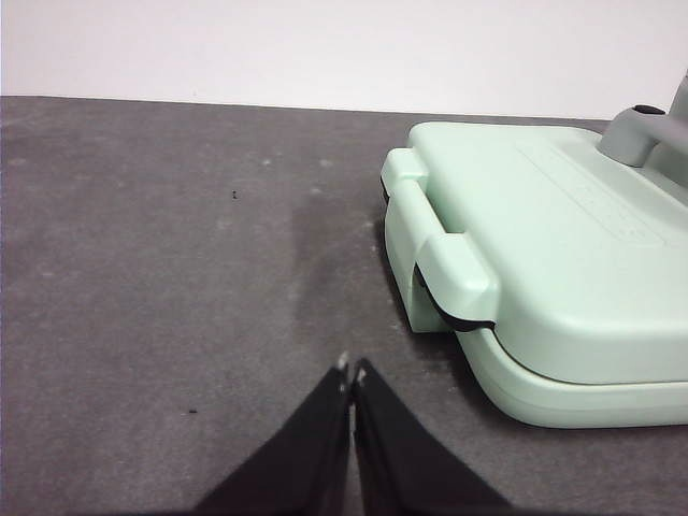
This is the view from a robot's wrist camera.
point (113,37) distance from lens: 61.2 centimeters
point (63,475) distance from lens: 21.5 centimeters
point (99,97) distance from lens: 64.8 centimeters
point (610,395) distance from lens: 21.2 centimeters
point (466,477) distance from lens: 7.2 centimeters
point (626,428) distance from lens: 26.4 centimeters
